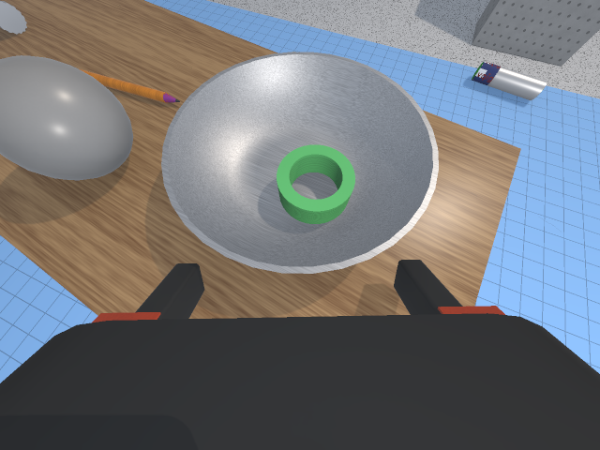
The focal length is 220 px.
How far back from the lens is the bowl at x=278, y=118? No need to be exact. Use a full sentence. The picture puts the bowl at x=278, y=118 at a depth of 7 inches.
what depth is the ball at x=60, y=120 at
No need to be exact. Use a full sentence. Measured from the camera, the ball at x=60, y=120 is 4 inches away.
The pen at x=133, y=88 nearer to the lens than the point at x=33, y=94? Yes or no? No
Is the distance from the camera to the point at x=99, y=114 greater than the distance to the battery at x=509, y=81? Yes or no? No
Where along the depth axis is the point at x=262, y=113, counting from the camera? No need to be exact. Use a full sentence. The point at x=262, y=113 sits 7 inches from the camera.
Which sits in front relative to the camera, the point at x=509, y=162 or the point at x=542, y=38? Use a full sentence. Of the point at x=509, y=162 and the point at x=542, y=38, nearest the camera position is the point at x=509, y=162.
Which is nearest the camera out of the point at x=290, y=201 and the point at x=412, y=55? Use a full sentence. Measured from the camera, the closer of the point at x=290, y=201 and the point at x=412, y=55 is the point at x=290, y=201.
